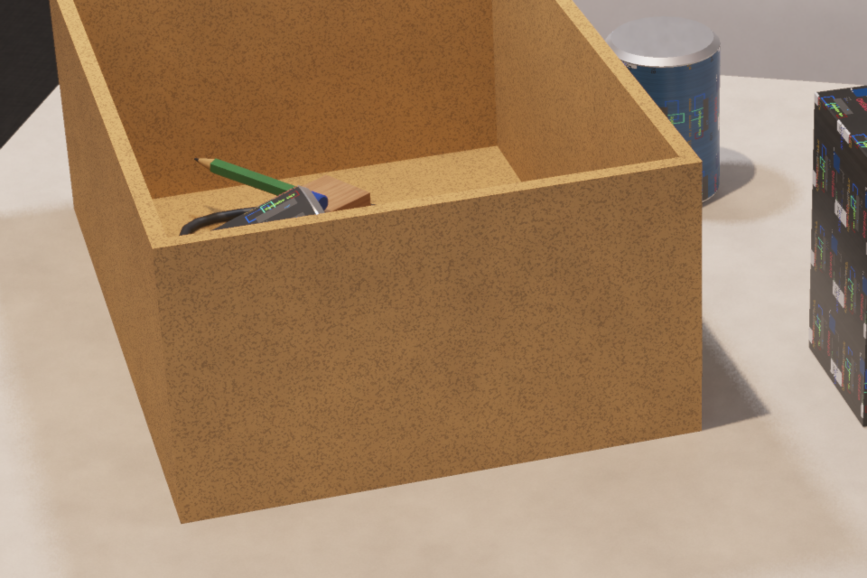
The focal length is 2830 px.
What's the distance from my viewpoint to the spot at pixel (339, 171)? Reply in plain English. In this image, the depth of the spot at pixel (339, 171) is roughly 1.91 m.
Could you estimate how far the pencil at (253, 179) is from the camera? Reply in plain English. The camera sees the pencil at (253, 179) at a depth of 1.80 m.
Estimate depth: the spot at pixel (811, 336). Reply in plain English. The estimated depth of the spot at pixel (811, 336) from the camera is 1.67 m.
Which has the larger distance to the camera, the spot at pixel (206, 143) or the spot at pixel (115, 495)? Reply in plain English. Between the spot at pixel (206, 143) and the spot at pixel (115, 495), the one lying at greater depth is the spot at pixel (206, 143).
